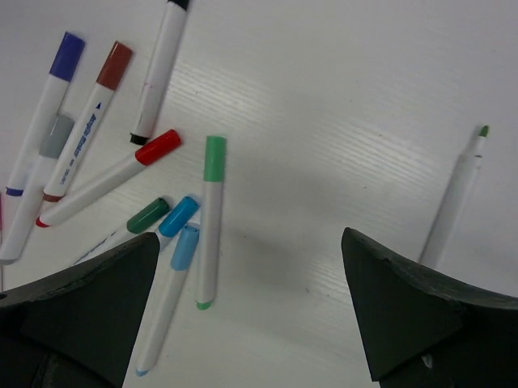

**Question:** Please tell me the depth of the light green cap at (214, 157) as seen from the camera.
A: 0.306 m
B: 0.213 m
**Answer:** B

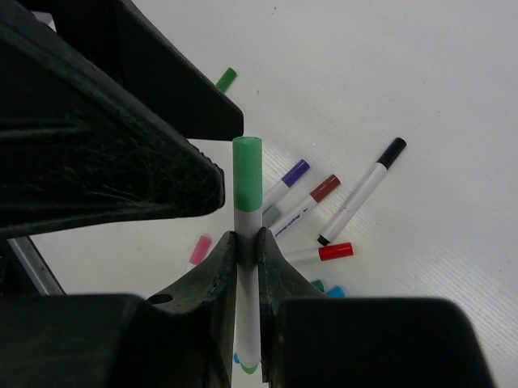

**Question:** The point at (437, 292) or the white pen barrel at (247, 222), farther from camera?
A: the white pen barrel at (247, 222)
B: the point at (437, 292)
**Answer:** B

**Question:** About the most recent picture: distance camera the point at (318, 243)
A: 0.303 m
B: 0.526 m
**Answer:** A

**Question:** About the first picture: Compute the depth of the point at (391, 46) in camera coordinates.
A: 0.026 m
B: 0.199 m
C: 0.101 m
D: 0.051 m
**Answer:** B

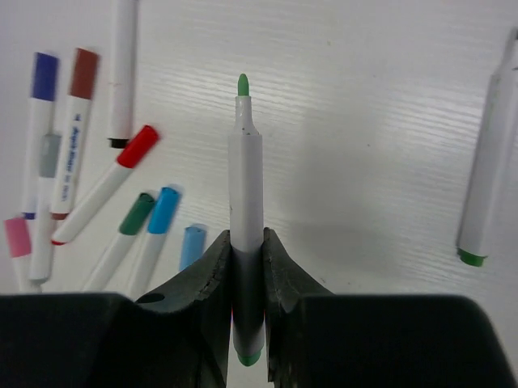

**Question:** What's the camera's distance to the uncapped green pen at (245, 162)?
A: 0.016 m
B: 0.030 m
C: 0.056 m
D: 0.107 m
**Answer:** D

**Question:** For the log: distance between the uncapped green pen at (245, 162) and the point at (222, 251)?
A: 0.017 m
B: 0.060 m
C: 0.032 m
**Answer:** C

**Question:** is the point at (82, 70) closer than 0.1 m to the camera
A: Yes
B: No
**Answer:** B

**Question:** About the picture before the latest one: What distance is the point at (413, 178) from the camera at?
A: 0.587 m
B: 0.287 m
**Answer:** B

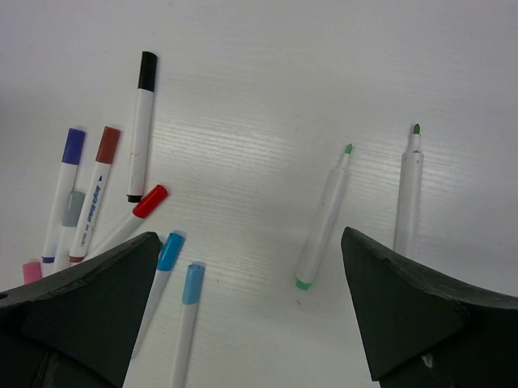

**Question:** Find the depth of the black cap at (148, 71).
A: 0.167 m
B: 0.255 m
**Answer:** B

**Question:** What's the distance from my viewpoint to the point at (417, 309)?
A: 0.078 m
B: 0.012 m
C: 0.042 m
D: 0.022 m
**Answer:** A

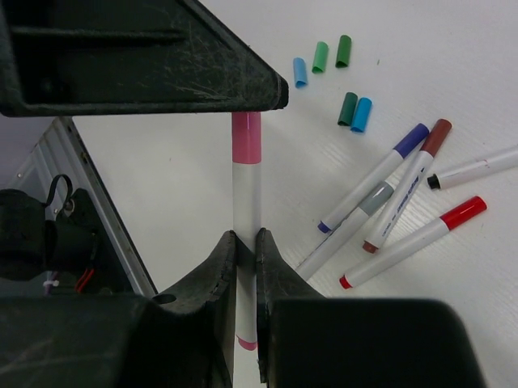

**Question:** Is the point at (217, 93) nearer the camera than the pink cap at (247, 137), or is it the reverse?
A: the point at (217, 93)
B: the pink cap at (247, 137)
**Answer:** A

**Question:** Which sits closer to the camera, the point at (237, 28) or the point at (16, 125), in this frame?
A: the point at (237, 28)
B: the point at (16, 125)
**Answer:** A

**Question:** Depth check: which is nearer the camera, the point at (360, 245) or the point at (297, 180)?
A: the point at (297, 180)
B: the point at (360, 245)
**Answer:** B

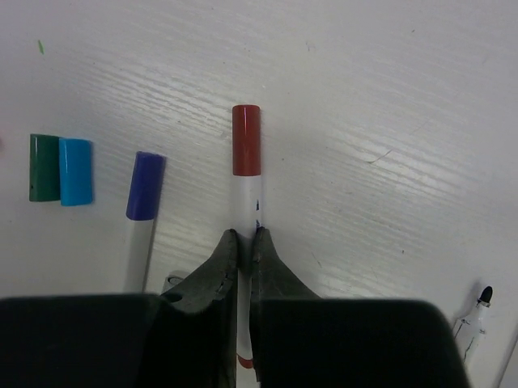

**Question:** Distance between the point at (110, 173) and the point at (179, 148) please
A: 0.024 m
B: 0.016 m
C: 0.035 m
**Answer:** C

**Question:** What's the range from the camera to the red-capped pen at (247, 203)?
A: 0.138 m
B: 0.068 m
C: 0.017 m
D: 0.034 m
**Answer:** A

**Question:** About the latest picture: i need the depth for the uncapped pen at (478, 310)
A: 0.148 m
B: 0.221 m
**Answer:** A

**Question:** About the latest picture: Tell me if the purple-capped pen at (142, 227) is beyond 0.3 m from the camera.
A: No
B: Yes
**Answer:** A

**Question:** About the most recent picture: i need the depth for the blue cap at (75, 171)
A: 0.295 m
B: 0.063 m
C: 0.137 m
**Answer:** C

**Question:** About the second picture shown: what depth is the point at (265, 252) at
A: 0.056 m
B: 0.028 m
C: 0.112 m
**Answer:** C

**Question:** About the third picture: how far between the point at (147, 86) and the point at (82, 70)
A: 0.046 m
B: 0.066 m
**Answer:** A

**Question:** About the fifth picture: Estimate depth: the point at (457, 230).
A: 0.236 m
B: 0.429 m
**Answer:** A

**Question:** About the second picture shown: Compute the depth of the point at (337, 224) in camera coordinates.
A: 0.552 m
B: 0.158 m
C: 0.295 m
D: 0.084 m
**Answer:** C

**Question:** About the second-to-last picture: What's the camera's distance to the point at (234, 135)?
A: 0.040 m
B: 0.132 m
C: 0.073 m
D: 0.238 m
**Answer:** B

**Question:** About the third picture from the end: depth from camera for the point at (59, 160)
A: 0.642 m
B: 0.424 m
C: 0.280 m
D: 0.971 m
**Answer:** C

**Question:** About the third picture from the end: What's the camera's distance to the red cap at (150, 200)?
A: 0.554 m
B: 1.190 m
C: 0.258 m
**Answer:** C

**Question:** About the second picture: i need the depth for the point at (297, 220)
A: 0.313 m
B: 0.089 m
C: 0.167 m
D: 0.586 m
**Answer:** A

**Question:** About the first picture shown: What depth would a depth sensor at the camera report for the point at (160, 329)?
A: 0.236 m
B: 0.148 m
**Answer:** A

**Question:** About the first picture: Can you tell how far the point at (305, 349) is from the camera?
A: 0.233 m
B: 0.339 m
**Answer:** A

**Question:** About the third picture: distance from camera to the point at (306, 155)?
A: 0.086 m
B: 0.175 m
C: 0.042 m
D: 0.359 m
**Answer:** B

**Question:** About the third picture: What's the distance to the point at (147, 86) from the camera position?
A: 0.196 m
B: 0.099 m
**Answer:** A

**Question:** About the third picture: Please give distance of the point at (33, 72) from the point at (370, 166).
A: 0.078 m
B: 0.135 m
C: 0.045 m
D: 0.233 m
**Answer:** D

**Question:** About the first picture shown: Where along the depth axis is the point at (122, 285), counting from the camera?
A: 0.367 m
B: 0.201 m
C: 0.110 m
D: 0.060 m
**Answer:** C

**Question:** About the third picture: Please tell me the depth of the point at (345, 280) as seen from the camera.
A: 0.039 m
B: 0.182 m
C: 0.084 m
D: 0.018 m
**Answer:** B

